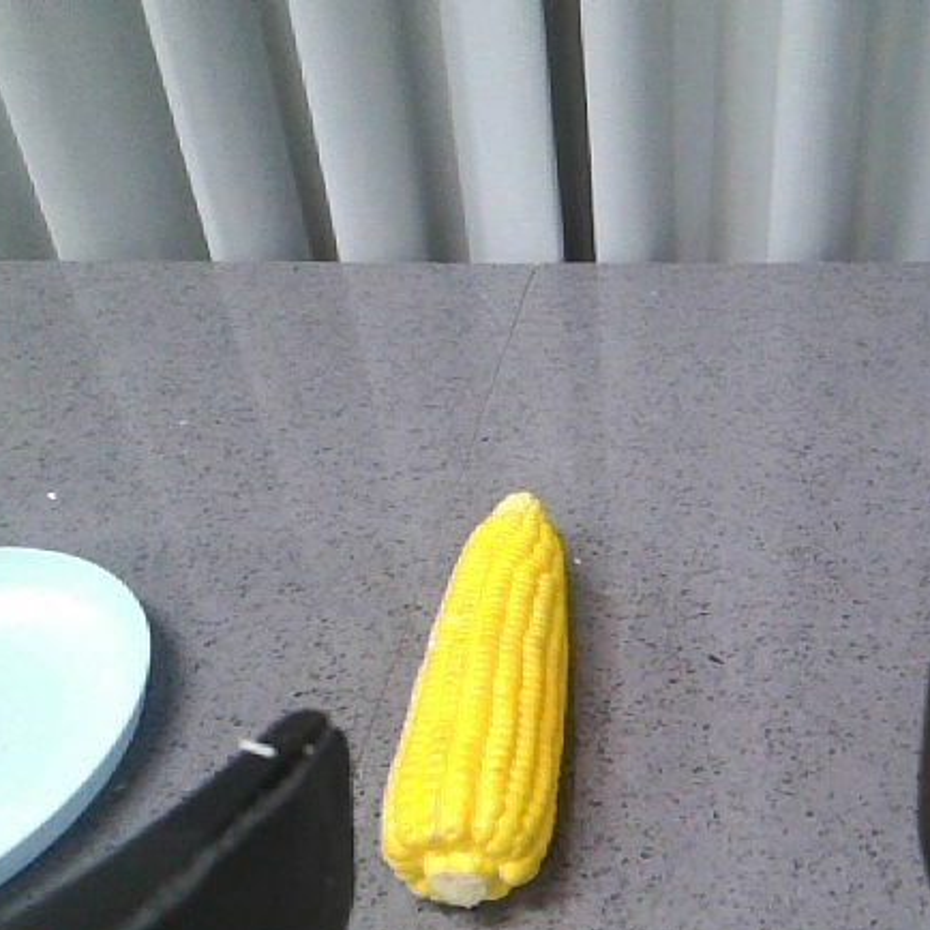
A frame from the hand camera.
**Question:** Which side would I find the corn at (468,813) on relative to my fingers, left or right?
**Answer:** left

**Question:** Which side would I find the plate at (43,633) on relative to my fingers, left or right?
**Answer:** left

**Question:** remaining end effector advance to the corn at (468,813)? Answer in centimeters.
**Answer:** 15.0

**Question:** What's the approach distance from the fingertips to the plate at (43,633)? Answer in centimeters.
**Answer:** 27.3

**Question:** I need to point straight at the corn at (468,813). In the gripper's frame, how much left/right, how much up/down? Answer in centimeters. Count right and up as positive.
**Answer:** (-4.7, -12.0)

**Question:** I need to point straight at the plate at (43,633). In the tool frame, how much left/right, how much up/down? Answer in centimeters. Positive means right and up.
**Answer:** (-23.2, -12.9)

